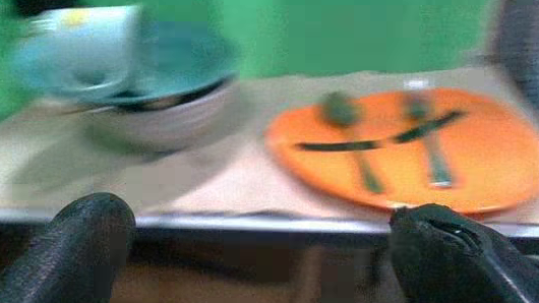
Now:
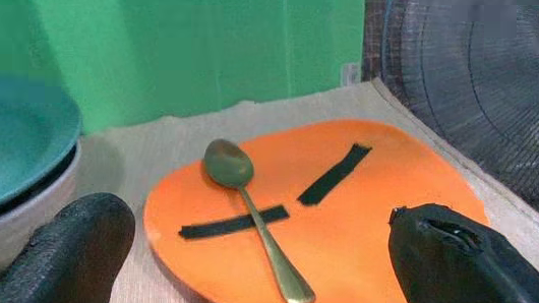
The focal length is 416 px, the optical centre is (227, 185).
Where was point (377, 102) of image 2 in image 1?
[487, 83]
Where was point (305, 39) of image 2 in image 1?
[430, 20]
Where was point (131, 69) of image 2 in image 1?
[277, 30]
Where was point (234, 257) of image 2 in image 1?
[333, 164]
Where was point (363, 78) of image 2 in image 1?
[480, 62]
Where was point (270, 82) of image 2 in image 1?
[390, 55]
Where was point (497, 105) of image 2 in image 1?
out of view
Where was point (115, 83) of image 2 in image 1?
[262, 40]
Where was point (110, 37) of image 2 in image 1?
[266, 2]
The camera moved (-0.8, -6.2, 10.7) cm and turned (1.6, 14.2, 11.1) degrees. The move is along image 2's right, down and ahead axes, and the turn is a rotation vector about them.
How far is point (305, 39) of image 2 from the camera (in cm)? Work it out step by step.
Match in image 1: (430, 20)
Lens distortion: small
With the camera's turn undone = (430, 20) rotated by (-1.6, -14.2, -11.1) degrees = (283, 21)
Parallax in x = 283 - 305 = -22 px
Pixels from centre = 283 - 227 = 56 px
Depth = (focal length * move right - pixels from centre * move ahead) / parallax = (416 * (-0.8) - 56 * 10.7) / (-22) = (-332.8 - 599.2) / (-22) = -932 / (-22) = 42.4 cm
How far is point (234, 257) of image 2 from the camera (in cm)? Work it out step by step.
Match in image 1: (333, 164)
Lens distortion: small
With the camera's turn undone = (333, 164) rotated by (-1.6, -14.2, -11.1) degrees = (224, 166)
Parallax in y = 166 - 257 = -91 px
Pixels from centre = 166 - 185 = -19 px
Depth = (focal length * move down - pixels from centre * move ahead) / parallax = (416 * (-6.2) - (-19) * 10.7) / (-91) = (-2579.2 - (-203.3)) / (-91) = -2375.9 / (-91) = 26.1 cm
